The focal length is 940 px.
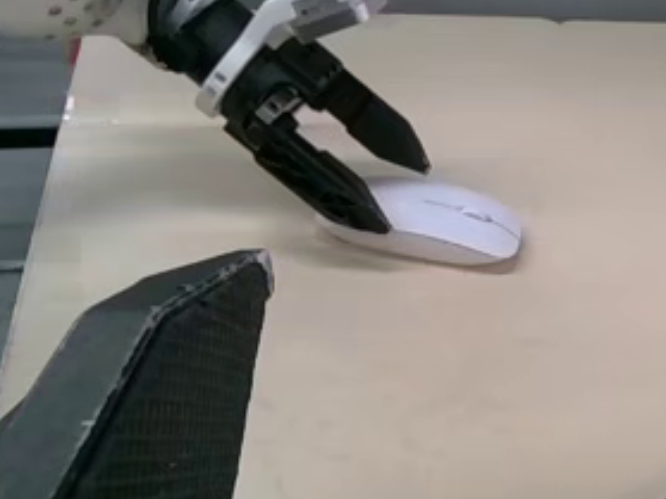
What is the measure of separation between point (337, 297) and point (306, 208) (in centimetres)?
7.3

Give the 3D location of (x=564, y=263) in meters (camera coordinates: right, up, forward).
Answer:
(0.120, -0.008, 0.478)

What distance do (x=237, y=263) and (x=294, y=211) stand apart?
397mm

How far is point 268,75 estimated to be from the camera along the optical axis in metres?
0.466

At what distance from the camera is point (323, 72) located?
48.1 centimetres

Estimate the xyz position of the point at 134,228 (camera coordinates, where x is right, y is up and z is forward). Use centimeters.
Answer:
(-9.1, 1.1, 46.8)

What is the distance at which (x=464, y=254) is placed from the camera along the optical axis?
18.52 inches

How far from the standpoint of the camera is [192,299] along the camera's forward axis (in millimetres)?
87

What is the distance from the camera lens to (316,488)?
1.140ft

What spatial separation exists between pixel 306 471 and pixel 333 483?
0.036 feet

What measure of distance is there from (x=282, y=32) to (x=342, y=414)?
0.191 meters

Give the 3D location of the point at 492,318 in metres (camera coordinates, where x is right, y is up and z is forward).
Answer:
(0.075, -0.032, 0.436)

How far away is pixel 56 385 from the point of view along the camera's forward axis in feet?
0.246

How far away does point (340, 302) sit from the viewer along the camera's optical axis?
0.438 metres

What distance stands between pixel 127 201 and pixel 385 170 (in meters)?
0.140

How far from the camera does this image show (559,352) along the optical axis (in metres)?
0.419

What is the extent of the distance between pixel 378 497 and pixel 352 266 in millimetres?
142

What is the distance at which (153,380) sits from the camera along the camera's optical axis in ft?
0.252
